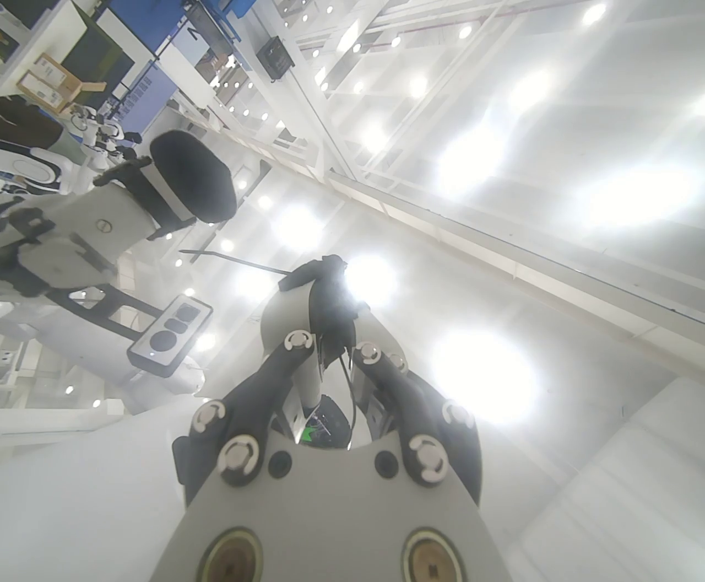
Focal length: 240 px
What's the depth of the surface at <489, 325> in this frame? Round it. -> The depth is 335 centimeters.
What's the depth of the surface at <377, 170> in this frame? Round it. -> The depth is 508 centimeters.
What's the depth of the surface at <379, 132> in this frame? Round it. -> The depth is 506 centimeters.
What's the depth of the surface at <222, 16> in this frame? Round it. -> The depth is 398 centimeters.
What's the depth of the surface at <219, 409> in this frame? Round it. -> The depth is 7 centimeters.
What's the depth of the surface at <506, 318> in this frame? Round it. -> The depth is 326 centimeters.
